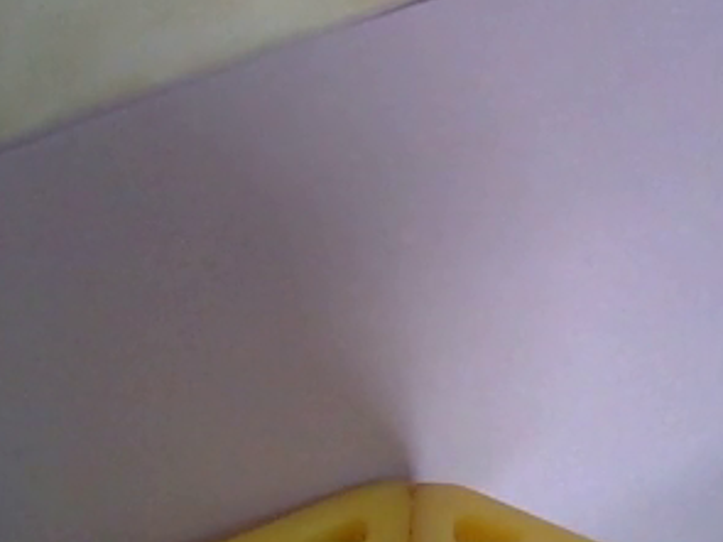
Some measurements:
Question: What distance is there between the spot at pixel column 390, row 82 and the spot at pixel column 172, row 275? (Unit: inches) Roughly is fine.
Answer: Estimated: 1 inch.

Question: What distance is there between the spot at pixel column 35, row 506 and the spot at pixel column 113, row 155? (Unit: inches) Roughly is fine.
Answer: Estimated: 1 inch.

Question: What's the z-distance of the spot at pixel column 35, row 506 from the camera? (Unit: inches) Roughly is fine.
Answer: About 3 inches from the camera.

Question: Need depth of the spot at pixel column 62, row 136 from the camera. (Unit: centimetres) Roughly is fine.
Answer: The depth is 6 centimetres.

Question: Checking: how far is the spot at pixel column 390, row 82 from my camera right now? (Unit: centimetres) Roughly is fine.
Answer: Approximately 7 centimetres.

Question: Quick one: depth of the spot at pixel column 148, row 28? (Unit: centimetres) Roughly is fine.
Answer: Somewhere near 6 centimetres.

